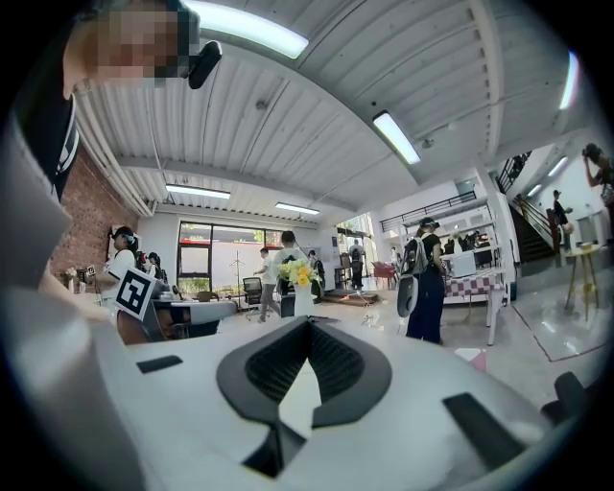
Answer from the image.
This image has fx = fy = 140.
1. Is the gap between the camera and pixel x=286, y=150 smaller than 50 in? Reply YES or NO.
NO
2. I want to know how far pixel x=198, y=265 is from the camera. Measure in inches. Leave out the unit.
136
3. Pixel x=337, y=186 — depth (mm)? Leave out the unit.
3149
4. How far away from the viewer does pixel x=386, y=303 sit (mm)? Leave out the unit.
3348
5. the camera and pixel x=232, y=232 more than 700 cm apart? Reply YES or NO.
NO
